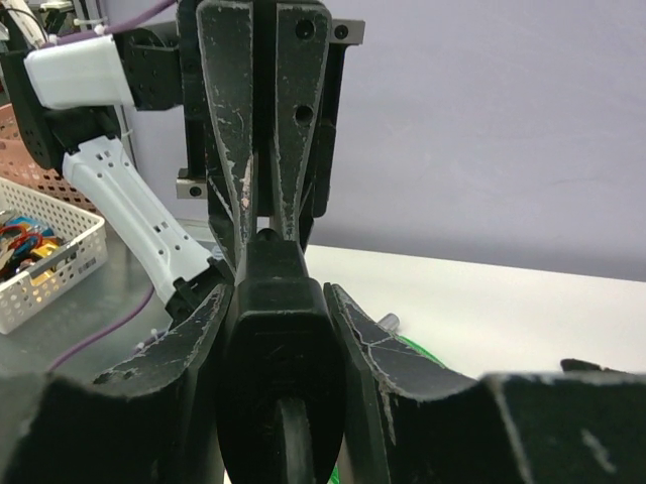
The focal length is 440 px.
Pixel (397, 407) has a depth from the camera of 5.9 centimeters.
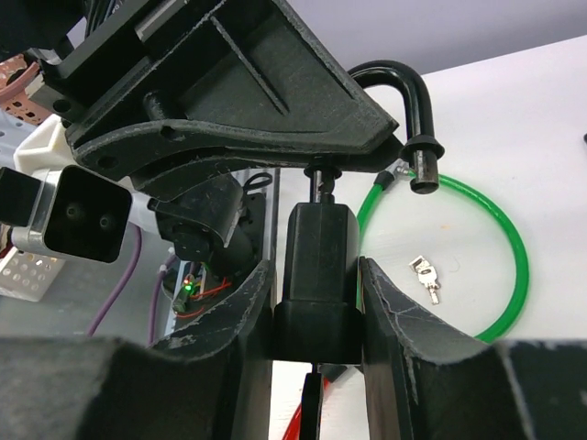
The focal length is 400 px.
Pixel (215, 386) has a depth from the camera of 6.3 centimeters.
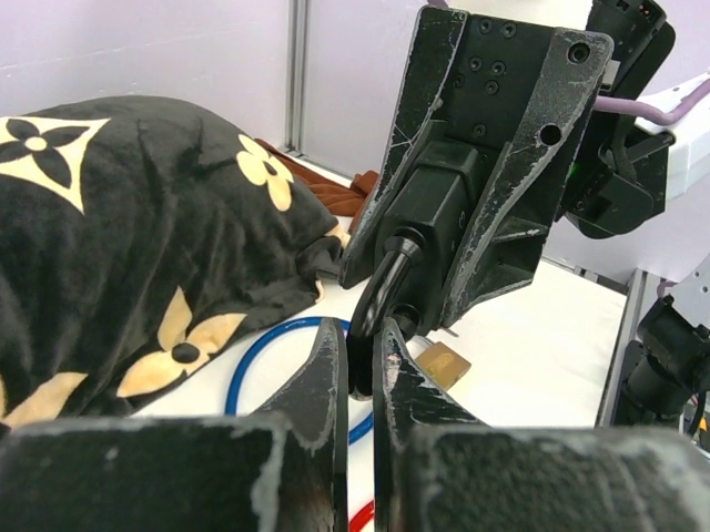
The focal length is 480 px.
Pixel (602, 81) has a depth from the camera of 18.7 centimeters.
